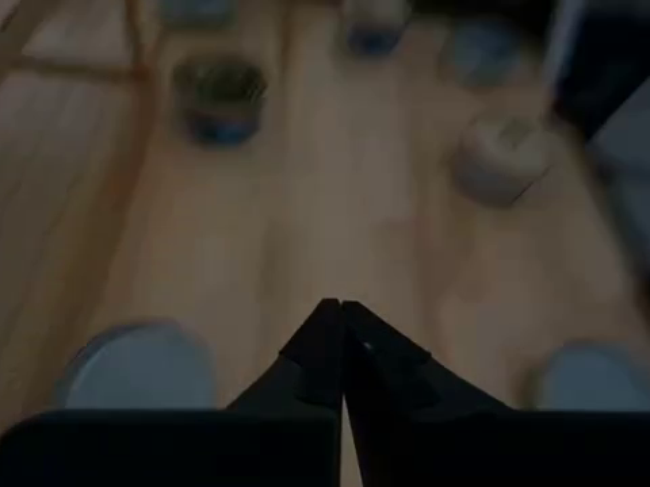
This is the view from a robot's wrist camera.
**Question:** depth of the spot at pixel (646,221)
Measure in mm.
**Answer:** Approx. 443 mm

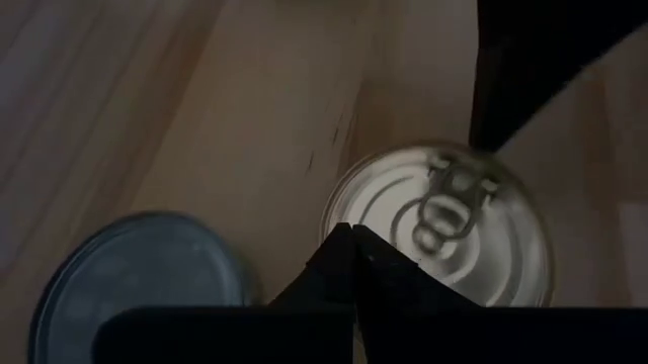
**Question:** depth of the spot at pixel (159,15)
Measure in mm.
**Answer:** Approx. 235 mm

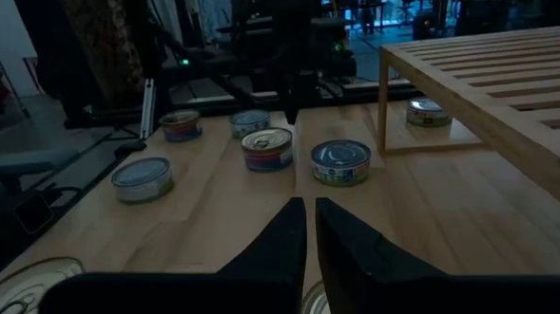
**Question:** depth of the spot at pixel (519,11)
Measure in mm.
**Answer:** Approx. 3324 mm

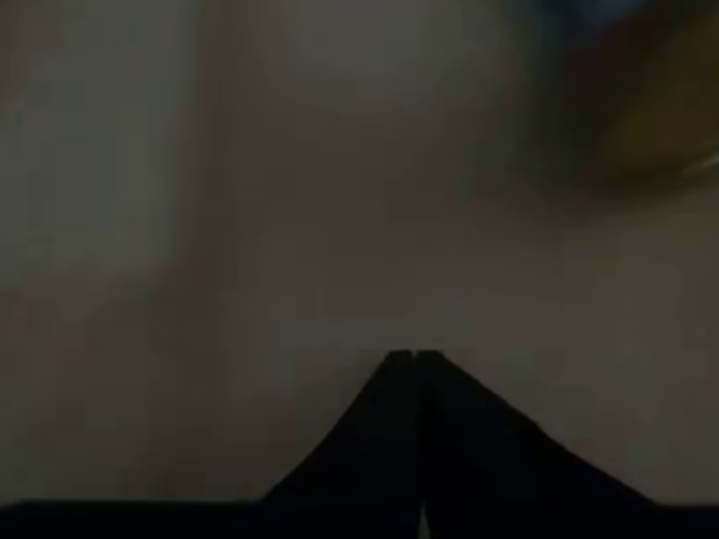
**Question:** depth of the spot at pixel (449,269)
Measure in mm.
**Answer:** Approx. 115 mm

